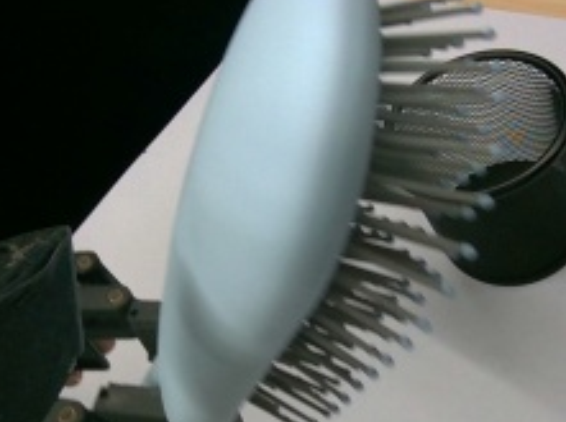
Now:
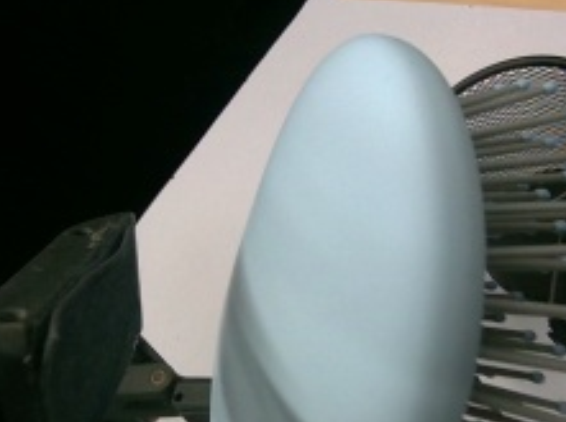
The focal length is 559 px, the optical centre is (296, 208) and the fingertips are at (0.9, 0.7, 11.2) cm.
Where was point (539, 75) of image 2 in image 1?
[502, 66]
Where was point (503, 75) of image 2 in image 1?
[469, 65]
